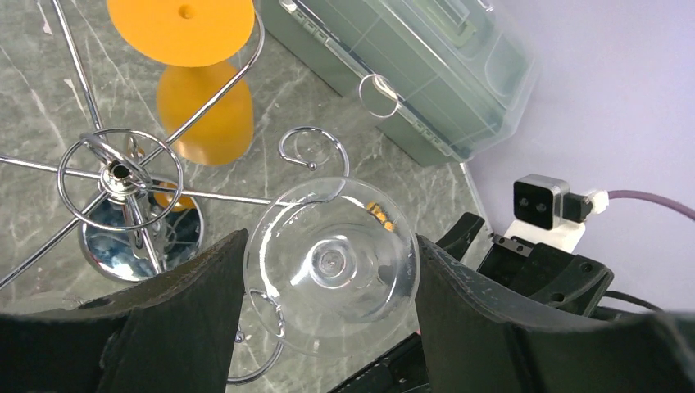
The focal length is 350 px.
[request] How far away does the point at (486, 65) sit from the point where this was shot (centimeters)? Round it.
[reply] 50 centimeters
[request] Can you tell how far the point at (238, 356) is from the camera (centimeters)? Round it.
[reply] 49 centimeters
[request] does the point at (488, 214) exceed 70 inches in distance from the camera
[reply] no
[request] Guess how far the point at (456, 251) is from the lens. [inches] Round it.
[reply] 13 inches
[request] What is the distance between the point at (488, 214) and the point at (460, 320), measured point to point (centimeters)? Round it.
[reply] 78 centimeters
